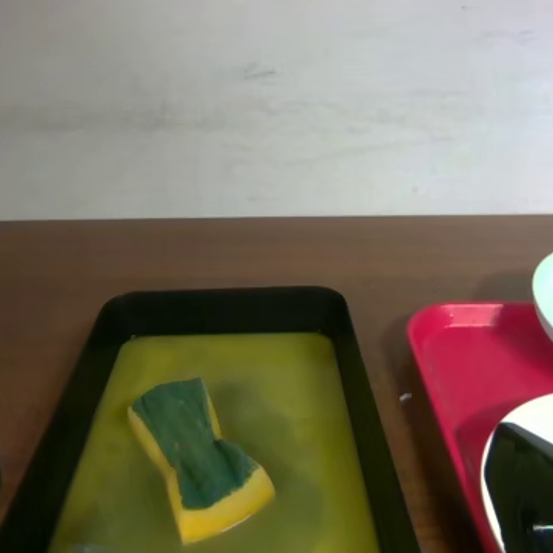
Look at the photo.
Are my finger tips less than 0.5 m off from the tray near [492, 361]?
Yes.

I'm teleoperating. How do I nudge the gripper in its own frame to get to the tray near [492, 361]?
0.181 m right, then 0.145 m down, then 0.231 m forward.

